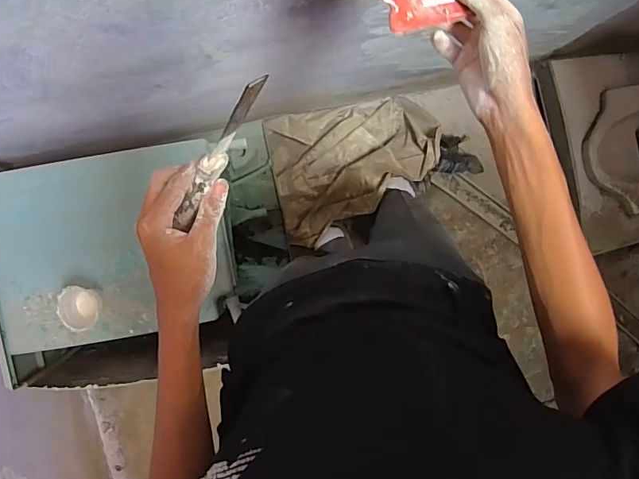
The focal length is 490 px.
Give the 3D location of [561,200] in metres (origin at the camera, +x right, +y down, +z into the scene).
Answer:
(0.203, -0.027, 0.369)

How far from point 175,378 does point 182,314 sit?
0.199 feet

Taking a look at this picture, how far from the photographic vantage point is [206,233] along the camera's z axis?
41.4 cm

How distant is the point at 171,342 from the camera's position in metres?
0.420

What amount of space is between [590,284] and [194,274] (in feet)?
1.136

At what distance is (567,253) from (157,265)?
0.355m

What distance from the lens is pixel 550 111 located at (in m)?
1.422

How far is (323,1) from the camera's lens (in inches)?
25.83

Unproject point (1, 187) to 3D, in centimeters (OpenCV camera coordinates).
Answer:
(-74.2, -11.1, 96.7)

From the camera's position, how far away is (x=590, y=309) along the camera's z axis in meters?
0.373

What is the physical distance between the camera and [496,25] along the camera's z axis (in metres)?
0.341

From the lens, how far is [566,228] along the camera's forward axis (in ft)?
1.226

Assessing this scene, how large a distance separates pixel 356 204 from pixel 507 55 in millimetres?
1131

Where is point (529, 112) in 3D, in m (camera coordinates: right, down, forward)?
(0.170, -0.094, 0.353)

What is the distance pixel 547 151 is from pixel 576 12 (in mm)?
767

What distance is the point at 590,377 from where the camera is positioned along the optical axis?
1.141 ft

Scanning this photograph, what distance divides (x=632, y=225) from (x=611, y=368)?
4.010 feet

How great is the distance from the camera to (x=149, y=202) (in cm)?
41.8
